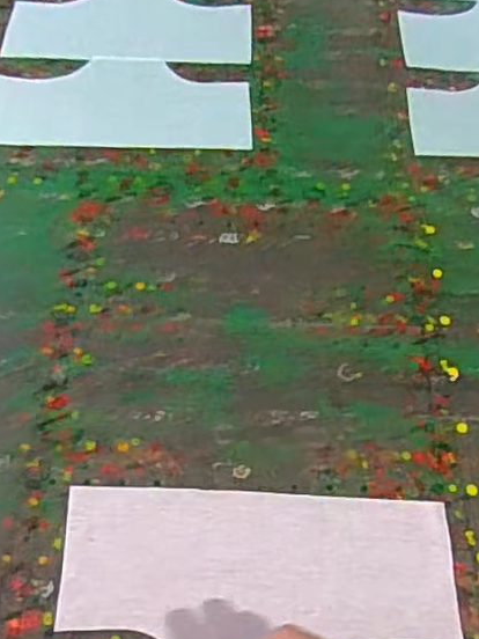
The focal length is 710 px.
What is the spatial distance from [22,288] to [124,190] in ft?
0.533

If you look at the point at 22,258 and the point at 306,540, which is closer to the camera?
the point at 306,540

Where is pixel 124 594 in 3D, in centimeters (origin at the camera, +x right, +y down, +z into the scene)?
(-8.9, 21.3, 53.6)

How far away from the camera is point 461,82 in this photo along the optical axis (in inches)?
34.65

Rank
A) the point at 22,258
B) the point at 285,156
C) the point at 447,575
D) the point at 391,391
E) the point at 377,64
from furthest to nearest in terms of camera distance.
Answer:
the point at 377,64 > the point at 285,156 > the point at 22,258 > the point at 391,391 > the point at 447,575

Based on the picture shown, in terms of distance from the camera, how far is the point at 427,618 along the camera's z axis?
1.754 ft

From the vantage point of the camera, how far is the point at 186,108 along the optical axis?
85.4 centimetres

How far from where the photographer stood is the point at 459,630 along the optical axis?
53.2 cm

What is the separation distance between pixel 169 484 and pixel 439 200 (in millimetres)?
423

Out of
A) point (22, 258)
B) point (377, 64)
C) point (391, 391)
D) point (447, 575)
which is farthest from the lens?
point (377, 64)

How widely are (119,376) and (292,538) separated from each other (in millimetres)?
211

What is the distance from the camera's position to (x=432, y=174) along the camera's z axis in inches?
31.16

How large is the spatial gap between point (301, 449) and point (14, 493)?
24.4 centimetres

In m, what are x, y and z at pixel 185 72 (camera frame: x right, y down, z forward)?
(-0.067, -0.306, 0.885)

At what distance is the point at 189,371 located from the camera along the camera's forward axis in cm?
64.5

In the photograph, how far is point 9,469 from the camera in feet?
1.910

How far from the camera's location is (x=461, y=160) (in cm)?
80.9

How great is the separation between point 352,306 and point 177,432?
214mm

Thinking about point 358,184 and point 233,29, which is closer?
point 358,184

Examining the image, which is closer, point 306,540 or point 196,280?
point 306,540

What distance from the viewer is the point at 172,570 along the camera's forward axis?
1.791ft

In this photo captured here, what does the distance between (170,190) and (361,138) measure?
0.754 ft

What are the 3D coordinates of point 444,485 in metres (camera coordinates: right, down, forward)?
(0.174, 0.141, 0.597)
